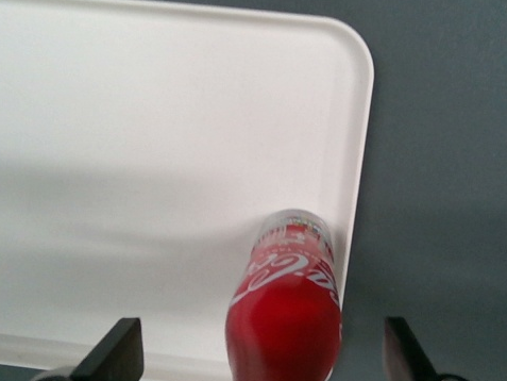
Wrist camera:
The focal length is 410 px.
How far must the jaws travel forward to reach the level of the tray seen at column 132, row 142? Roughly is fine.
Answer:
0.13 m
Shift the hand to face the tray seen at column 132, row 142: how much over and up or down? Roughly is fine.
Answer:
Left 0.10 m / up 0.07 m
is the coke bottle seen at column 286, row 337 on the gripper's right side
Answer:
Yes
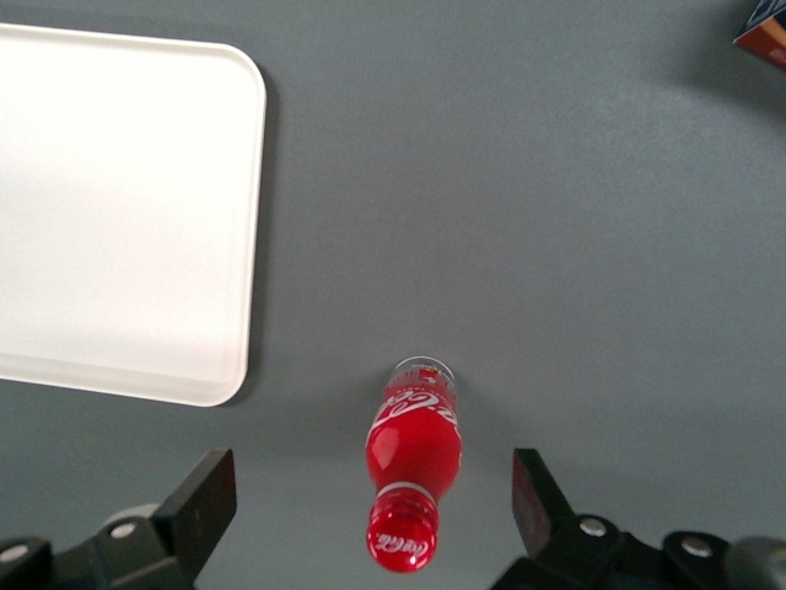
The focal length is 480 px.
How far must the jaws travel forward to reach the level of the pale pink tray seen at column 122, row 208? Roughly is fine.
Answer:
0.22 m
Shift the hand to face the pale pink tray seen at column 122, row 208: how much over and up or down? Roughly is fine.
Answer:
Left 0.20 m / up 0.09 m
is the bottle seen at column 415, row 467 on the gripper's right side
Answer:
Yes
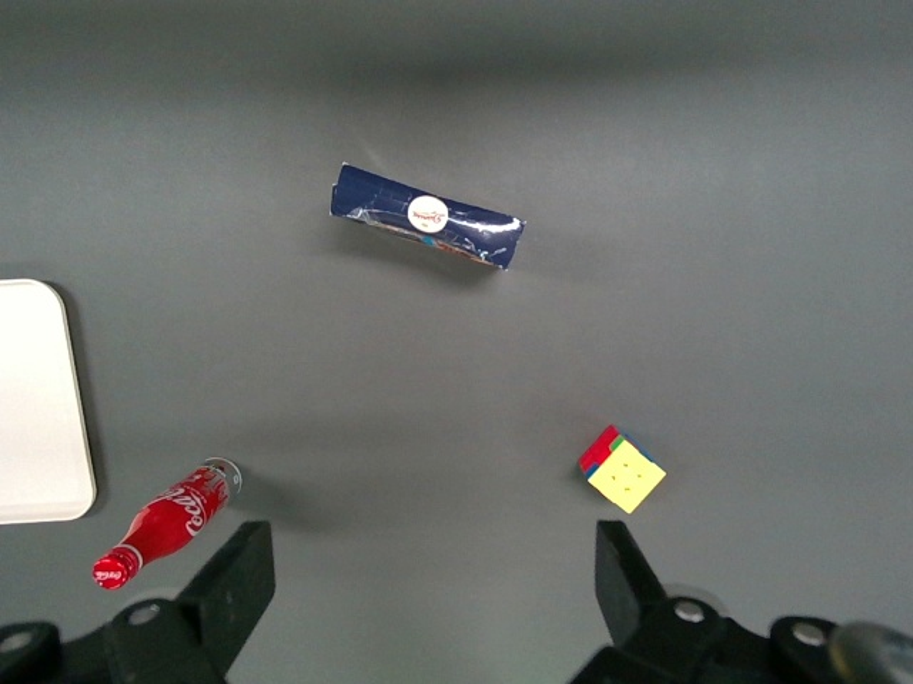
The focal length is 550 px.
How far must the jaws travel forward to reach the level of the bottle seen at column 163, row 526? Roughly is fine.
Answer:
0.31 m
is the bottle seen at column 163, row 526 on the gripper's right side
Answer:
No
